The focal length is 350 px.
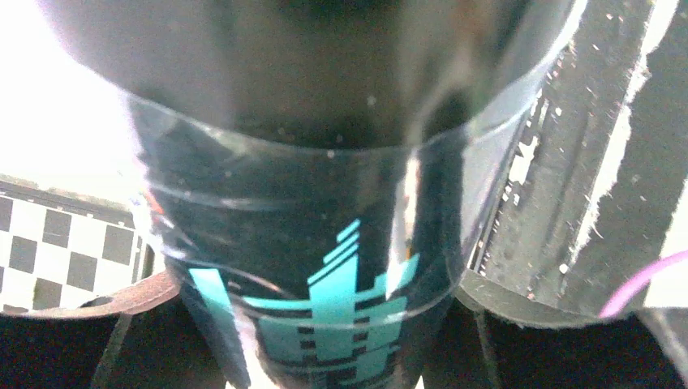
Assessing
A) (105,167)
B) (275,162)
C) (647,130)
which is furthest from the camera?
(105,167)

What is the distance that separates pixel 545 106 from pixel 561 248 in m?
0.113

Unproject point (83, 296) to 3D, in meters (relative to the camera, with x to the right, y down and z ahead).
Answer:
(-0.255, 0.098, 0.339)

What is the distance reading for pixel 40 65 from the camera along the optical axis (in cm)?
36.1

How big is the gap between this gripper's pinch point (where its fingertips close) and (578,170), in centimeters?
22.9

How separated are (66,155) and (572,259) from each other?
0.485 meters

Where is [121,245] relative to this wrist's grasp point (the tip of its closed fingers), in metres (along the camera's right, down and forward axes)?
(-0.205, 0.029, 0.181)

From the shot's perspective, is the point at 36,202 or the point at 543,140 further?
the point at 36,202

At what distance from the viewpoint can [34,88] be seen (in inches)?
14.34

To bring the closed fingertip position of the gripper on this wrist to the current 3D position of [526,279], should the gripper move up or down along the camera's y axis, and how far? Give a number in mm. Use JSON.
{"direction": "down", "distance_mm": 50}

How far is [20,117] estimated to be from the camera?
1.211ft

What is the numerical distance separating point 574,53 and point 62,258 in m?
0.493

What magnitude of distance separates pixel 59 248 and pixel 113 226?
0.066 metres

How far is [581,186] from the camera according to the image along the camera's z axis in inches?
10.66

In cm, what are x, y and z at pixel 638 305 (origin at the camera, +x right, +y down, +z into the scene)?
(22.7, 8.3, 26.6)

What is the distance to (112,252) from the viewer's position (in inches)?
13.07

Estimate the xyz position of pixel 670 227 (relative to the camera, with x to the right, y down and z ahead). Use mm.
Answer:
(245, 23, 259)

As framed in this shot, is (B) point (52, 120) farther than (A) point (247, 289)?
Yes

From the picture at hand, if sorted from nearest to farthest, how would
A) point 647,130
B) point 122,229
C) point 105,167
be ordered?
point 647,130 → point 122,229 → point 105,167

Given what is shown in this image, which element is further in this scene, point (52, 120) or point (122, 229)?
point (52, 120)

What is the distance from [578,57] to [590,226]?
0.131 meters

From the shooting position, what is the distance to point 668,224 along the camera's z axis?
25.9 cm

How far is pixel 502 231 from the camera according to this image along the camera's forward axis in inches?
11.22

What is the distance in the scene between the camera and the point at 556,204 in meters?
0.275

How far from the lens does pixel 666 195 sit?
0.848 ft

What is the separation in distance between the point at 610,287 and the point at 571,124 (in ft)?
0.427

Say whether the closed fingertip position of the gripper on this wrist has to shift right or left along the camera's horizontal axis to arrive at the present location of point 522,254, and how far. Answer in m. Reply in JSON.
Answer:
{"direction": "right", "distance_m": 0.152}
